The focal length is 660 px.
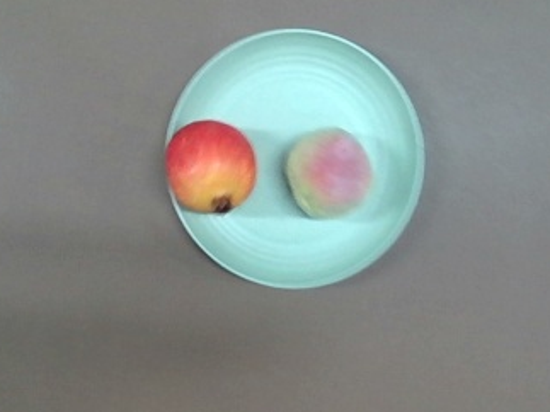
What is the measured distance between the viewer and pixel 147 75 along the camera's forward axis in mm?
608

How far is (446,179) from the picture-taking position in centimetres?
59.7

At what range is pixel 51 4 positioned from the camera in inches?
23.99

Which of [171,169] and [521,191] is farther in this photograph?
[521,191]

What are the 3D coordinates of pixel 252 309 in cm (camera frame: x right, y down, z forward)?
(-2.1, 9.7, 61.5)

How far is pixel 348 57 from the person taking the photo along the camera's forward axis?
581 millimetres

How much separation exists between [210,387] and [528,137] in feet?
1.22

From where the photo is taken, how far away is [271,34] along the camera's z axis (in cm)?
57.7

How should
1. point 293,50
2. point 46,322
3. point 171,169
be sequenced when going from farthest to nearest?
point 46,322 → point 293,50 → point 171,169

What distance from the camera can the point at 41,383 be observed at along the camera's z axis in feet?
2.07

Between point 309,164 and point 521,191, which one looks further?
point 521,191

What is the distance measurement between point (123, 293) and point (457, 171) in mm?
329

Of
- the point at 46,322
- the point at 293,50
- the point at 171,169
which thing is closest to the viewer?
the point at 171,169

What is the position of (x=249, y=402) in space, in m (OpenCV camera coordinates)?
(-0.025, 0.189, 0.619)

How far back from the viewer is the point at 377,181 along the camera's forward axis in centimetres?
59.1

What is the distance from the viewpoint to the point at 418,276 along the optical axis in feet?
1.98

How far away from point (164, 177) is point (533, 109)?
33.7 centimetres

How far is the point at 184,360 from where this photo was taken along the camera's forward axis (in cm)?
62.1

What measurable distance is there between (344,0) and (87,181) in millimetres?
283

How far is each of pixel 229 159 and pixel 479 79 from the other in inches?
9.42

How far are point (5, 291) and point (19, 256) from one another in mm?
38

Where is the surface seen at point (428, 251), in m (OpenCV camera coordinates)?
(0.140, 0.042, 0.601)

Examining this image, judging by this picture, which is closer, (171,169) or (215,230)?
(171,169)
